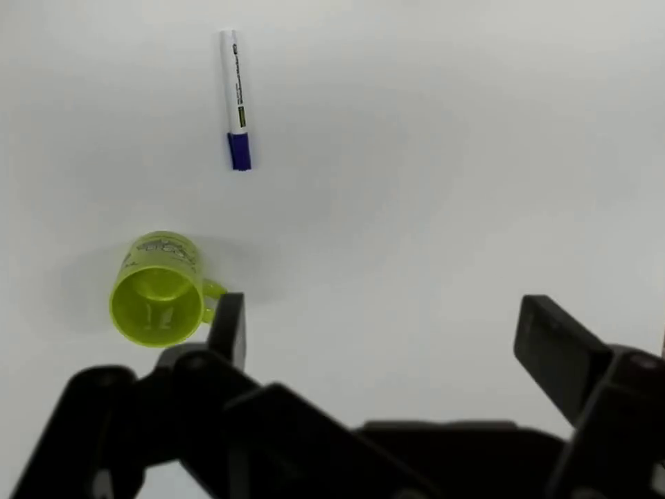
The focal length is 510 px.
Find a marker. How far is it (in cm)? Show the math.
Pixel: (238, 137)
Opposite edges: (227, 30), (241, 170)
Size in the image = sqrt((241 - 227)^2 + (170 - 30)^2) = 141 px
Actual size ≈ 13.3 cm
Depth = focal length * actual size / size in the image = 510 * 13.3 / 141 = 48.1 cm
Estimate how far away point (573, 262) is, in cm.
65.3
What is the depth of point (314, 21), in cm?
49.1
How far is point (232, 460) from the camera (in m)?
0.098
